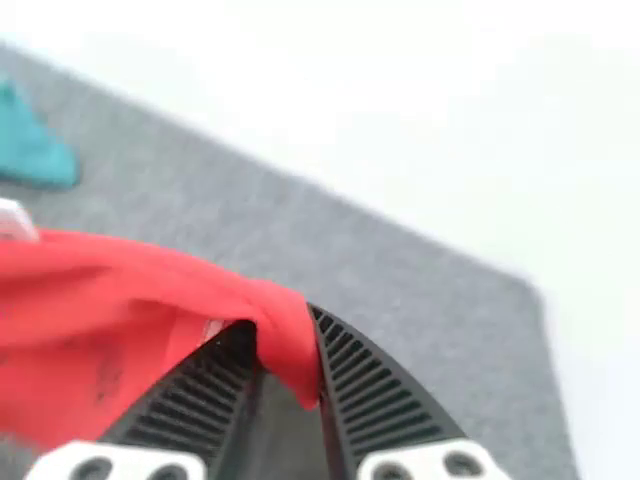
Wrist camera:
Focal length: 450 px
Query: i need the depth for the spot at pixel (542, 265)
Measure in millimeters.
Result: 688 millimeters
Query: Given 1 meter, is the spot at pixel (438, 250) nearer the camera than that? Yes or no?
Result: Yes
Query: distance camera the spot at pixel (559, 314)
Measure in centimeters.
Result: 69.2 centimeters
